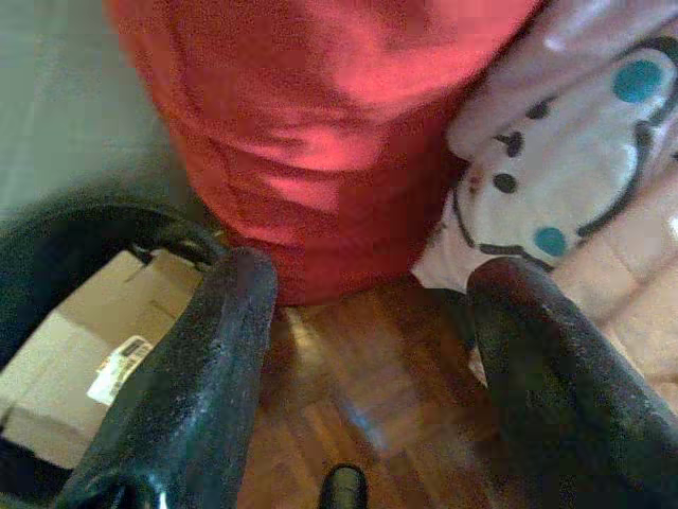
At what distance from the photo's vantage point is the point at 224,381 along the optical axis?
6.4cm

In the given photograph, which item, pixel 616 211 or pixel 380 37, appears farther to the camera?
pixel 616 211

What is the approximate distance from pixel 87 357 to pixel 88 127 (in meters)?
0.270

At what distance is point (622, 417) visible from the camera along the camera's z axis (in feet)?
0.187

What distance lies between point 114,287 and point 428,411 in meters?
0.481

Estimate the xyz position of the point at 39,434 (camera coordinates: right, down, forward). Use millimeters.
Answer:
(-308, 183, 435)

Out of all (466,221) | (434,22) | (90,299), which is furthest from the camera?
(90,299)

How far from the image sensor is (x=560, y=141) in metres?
0.321

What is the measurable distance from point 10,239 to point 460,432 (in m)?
0.634

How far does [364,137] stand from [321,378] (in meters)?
0.453

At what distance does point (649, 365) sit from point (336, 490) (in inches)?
18.42

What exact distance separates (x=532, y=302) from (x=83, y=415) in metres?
0.548

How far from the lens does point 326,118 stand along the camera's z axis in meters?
0.264

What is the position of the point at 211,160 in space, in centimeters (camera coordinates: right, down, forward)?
(-9.5, -7.0, 31.6)

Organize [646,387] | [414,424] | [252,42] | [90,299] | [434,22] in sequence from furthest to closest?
[414,424], [90,299], [434,22], [252,42], [646,387]

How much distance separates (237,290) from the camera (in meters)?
0.081

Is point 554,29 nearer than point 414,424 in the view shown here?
Yes

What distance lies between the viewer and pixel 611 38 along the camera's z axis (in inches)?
11.05

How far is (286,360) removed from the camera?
68.1 centimetres

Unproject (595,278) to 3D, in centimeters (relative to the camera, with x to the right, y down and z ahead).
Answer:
(19.5, 1.7, 32.2)

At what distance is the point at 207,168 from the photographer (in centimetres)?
33.2

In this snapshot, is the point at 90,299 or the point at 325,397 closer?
the point at 90,299

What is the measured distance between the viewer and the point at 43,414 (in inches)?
17.70
